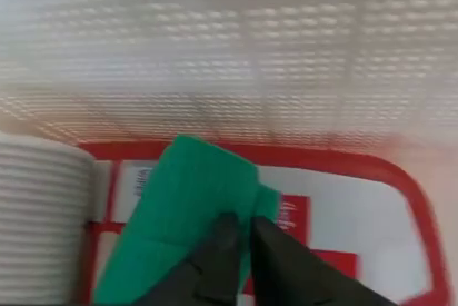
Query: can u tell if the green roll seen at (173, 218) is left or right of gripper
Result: Going by the photo, left.
